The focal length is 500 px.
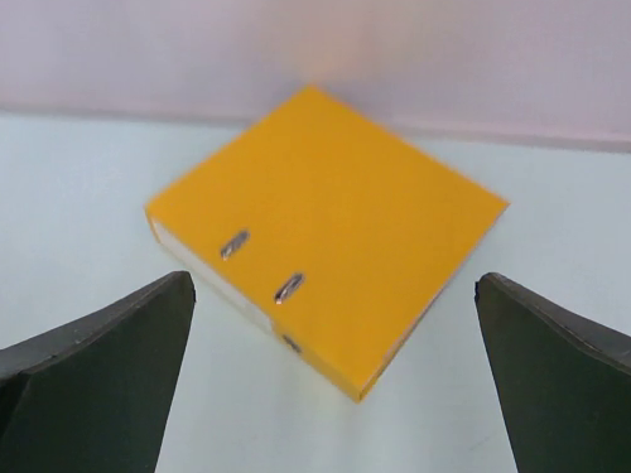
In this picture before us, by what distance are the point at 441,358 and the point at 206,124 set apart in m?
0.483

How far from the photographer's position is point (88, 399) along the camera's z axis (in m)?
0.091

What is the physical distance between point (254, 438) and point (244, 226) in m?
0.224

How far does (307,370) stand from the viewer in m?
0.543

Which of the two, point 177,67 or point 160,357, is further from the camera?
point 177,67

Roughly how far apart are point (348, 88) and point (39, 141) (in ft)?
1.569

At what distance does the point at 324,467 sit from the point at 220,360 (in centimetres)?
16.0

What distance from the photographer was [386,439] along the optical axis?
1.640ft

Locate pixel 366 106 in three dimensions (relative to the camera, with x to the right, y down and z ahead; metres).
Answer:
(0.071, -0.186, 0.698)

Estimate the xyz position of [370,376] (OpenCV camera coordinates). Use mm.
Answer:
(51, 133, 474)

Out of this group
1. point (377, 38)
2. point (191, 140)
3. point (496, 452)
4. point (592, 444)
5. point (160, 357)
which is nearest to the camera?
point (592, 444)

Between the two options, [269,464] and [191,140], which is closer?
[269,464]

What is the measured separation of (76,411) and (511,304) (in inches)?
3.79

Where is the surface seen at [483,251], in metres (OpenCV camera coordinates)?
(0.209, 0.018, 0.612)

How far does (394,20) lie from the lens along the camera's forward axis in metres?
0.579

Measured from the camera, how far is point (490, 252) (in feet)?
2.001

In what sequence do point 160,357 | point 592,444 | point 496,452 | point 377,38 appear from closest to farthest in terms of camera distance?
point 592,444
point 160,357
point 496,452
point 377,38

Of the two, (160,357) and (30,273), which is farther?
(30,273)

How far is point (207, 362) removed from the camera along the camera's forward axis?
0.554m

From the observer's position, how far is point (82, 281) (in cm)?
62.4

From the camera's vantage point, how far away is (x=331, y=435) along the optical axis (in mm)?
506

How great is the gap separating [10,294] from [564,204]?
2.346ft

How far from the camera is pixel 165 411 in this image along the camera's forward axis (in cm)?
13.1
